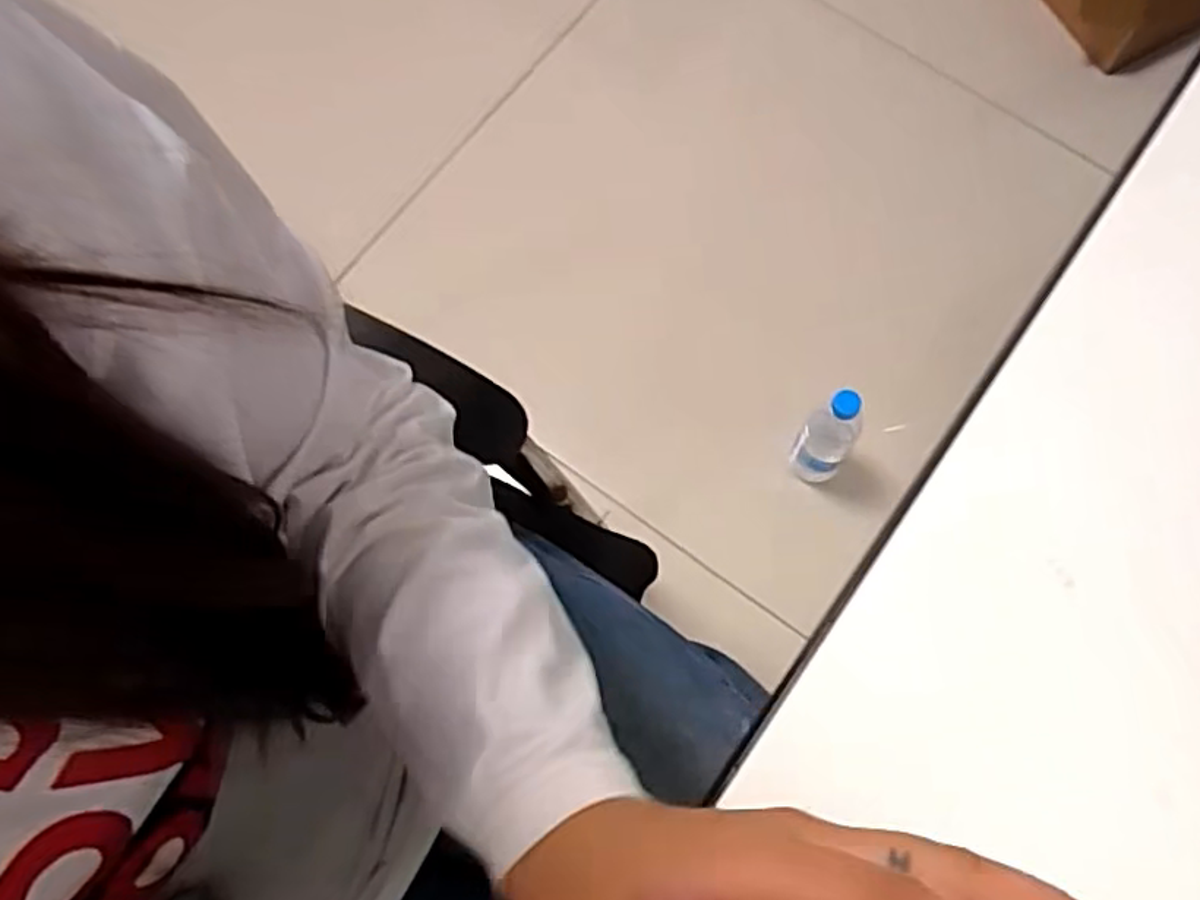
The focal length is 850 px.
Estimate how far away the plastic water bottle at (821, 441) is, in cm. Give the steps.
Edges: (857, 391), (800, 479)
Real size ~ 11.9 cm
Size in pixels = sqrt((857 - 800)**2 + (479 - 391)**2) = 105 px
Distance from the camera = focal length * real size / size in pixels = 850 * 11.9 / 105 = 96.3 cm
